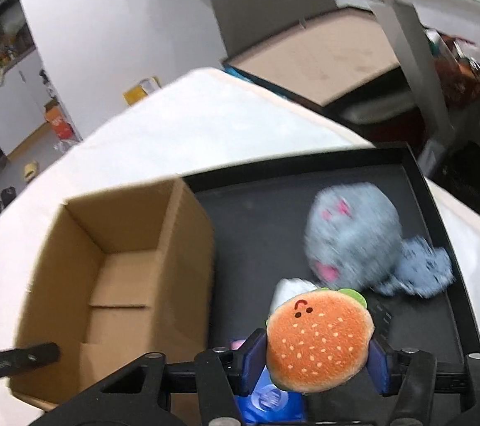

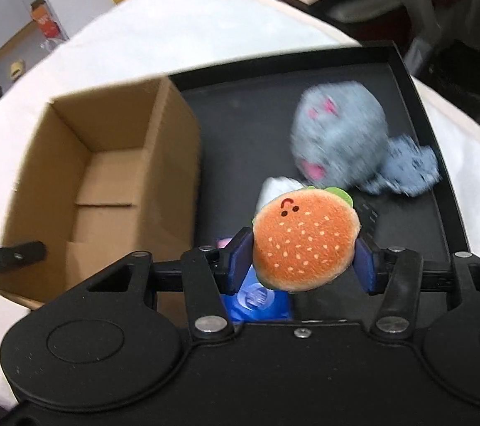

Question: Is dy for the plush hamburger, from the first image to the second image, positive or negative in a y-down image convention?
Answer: Negative

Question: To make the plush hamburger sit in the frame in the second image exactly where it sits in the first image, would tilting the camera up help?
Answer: Yes

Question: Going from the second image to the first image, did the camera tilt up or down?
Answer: Up

